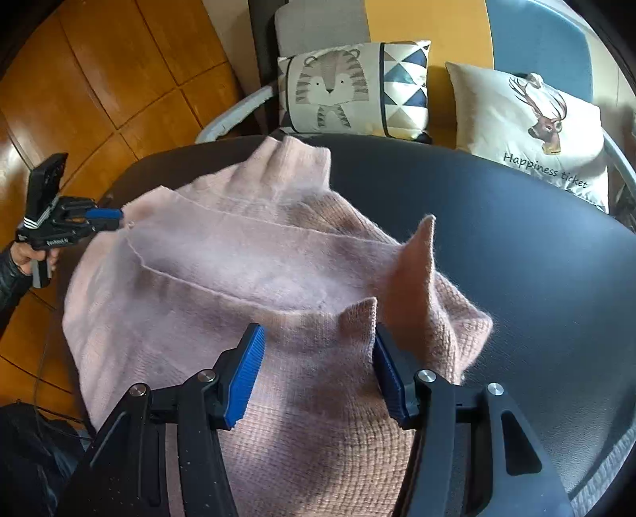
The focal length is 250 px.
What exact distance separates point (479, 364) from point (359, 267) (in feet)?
0.35

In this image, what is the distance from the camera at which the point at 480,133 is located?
40.6 centimetres

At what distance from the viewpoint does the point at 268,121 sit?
0.88m

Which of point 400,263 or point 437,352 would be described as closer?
point 437,352

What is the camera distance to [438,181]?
0.707 ft

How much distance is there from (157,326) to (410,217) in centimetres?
22.5

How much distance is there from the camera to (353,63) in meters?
0.51

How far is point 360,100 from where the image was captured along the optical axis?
0.56m

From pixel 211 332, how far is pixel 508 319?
7.99 inches

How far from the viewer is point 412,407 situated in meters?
0.06

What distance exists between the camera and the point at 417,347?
110 mm

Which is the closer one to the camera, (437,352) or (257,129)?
(437,352)

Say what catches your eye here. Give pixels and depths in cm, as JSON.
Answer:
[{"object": "sweater", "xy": [247, 271], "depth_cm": 17.7}]

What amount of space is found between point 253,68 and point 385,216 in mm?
1356

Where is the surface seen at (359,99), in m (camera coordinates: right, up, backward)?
(0.129, 0.458, -0.555)

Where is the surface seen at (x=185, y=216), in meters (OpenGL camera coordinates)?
(-0.153, 0.057, -0.259)

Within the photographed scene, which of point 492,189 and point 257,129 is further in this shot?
point 257,129

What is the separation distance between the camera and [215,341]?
13.7 cm
